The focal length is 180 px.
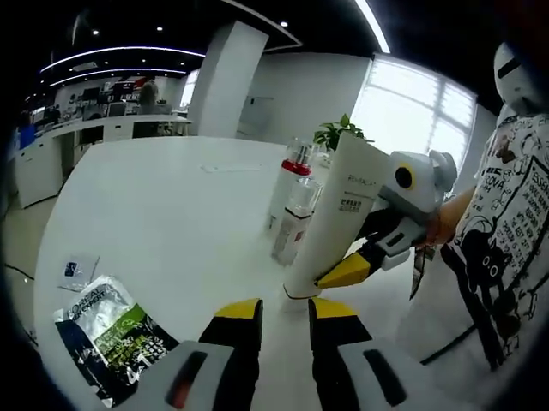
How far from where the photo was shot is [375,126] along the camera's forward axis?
6.398 feet

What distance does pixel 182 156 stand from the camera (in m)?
0.543

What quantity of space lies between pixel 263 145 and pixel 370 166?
112.6 centimetres

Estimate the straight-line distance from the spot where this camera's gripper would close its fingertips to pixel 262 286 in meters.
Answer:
0.097

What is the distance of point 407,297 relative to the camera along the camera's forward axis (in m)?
0.252

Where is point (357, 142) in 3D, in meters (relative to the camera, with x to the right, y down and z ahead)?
(0.049, -0.048, 0.104)

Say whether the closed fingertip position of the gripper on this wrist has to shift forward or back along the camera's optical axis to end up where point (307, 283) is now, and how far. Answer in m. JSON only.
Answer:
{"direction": "forward", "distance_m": 0.034}

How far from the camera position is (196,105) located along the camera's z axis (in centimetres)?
209.3

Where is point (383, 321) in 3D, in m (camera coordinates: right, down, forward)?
(0.144, 0.151, 0.199)

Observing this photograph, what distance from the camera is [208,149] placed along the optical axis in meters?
0.699

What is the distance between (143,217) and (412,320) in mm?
468

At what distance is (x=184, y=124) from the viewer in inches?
81.25

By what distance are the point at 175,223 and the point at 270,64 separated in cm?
365.1

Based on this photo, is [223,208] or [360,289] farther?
[223,208]

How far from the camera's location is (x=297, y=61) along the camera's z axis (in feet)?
7.324

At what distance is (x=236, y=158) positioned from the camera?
2.202 feet

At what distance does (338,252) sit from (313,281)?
37mm

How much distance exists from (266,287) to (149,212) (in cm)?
23.3

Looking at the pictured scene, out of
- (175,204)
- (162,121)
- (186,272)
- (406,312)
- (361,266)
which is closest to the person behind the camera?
(361,266)

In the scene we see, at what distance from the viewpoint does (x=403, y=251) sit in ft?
0.476

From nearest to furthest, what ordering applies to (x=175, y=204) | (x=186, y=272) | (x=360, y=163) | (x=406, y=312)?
(x=360, y=163), (x=186, y=272), (x=406, y=312), (x=175, y=204)

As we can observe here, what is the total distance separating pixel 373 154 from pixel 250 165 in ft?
1.893

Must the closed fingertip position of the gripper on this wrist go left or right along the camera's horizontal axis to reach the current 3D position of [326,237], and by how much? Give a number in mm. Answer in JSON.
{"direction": "right", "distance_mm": 36}

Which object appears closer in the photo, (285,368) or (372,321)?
(285,368)

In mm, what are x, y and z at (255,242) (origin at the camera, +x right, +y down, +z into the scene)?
(-43, 41, 280)

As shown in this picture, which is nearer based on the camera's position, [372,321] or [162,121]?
[372,321]

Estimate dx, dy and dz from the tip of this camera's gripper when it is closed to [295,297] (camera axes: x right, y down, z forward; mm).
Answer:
(15, 31, 44)
